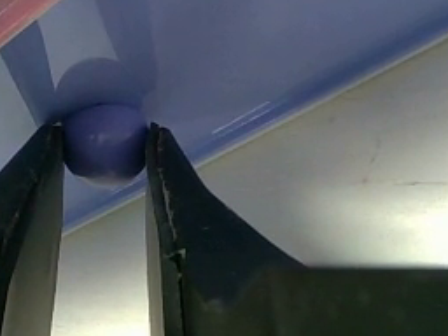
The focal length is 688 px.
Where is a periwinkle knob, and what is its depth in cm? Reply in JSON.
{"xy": [102, 139], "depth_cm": 14.1}
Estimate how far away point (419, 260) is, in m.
0.133
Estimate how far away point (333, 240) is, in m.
0.146
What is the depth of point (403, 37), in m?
0.142
